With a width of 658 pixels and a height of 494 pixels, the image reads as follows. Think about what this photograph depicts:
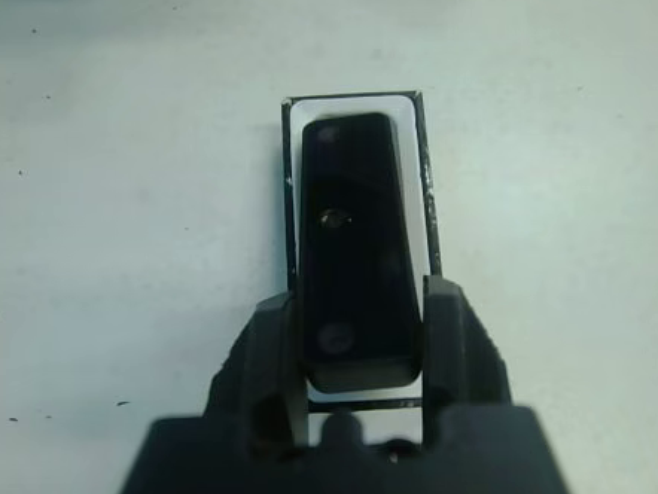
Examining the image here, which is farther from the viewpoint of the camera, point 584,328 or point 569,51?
point 569,51

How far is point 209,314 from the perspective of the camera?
0.157 meters

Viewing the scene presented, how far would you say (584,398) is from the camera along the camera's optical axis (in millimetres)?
141

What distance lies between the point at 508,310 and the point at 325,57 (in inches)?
4.90

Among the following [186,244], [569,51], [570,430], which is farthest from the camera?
[569,51]

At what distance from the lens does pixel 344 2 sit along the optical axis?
0.202 m

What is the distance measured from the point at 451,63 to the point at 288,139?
0.270ft

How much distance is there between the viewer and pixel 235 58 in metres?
0.194

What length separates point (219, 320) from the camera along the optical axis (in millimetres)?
156

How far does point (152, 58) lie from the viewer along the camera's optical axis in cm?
19.5

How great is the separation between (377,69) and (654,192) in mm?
118

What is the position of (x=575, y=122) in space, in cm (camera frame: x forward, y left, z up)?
(17.8, -9.7, 4.9)

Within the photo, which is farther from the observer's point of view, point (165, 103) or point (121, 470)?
point (165, 103)

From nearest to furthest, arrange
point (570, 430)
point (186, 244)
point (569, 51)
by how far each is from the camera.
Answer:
1. point (570, 430)
2. point (186, 244)
3. point (569, 51)

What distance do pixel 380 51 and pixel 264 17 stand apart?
5.1 centimetres

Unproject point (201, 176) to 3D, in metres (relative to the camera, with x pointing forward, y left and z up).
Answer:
(0.176, 0.048, 0.026)

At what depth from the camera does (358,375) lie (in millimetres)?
108

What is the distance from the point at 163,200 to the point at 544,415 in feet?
0.514

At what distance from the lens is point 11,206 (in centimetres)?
17.4

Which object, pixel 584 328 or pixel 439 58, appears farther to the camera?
pixel 439 58

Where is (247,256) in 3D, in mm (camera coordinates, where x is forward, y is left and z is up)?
(164, 29, -4)

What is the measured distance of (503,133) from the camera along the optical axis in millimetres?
177

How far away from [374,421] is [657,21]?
8.09 inches
